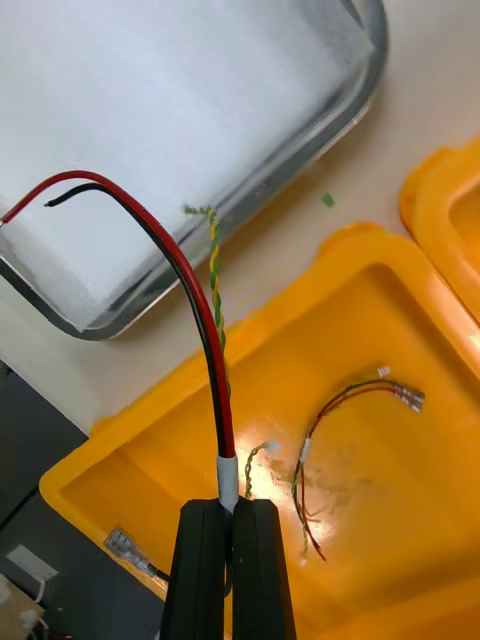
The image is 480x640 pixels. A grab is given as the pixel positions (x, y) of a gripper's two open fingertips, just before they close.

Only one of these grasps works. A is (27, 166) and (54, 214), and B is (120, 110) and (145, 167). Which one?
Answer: A

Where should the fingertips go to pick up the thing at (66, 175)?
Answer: [[46, 154], [68, 205]]

